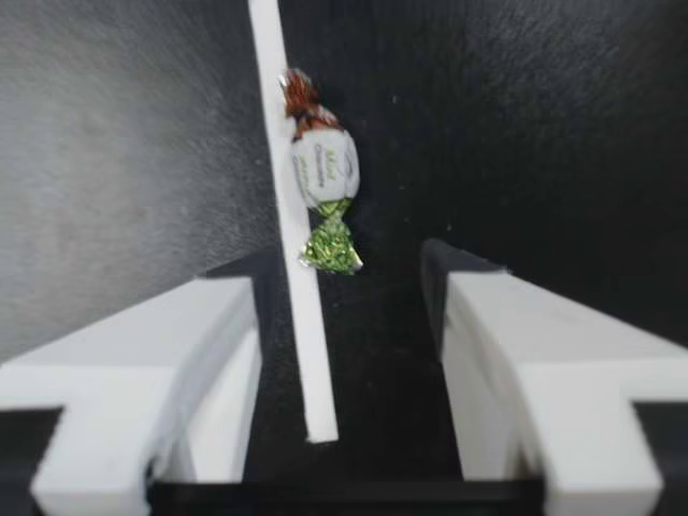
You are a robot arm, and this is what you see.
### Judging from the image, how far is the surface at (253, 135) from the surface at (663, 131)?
0.133 m

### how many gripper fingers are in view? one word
Two

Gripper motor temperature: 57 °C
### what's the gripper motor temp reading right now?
The gripper motor temperature is 57 °C.

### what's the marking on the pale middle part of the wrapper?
Small printed green and dark lettering

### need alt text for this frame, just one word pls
Candy

